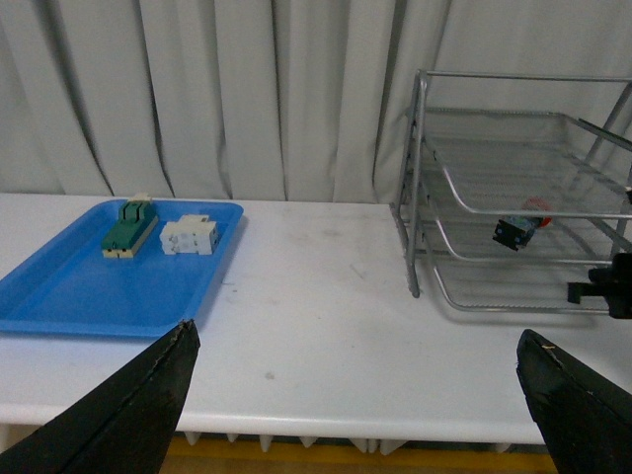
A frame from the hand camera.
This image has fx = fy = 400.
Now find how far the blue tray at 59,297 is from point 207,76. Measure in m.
0.391 m.
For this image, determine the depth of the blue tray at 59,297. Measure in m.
0.516 m.
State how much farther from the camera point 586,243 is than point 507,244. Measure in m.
0.093 m.
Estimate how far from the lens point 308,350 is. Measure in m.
0.443 m.
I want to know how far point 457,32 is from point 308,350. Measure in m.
0.512 m.
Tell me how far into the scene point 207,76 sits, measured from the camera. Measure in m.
0.625 m.
